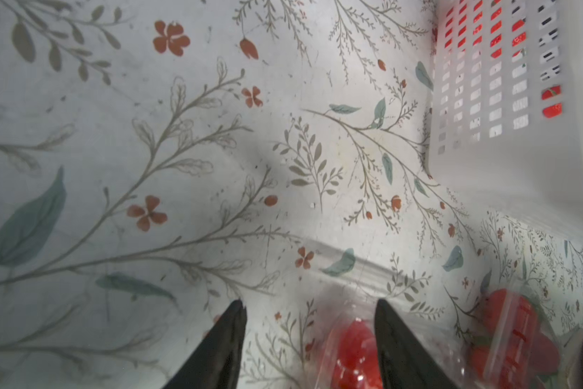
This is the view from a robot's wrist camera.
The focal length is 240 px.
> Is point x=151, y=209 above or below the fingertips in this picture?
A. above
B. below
A.
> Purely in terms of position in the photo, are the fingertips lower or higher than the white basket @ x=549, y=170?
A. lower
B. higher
A.
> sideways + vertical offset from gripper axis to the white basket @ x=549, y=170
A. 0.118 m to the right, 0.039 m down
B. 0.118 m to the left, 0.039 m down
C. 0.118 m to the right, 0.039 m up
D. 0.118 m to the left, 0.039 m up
C.
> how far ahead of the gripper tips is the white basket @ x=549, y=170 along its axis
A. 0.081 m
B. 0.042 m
B.
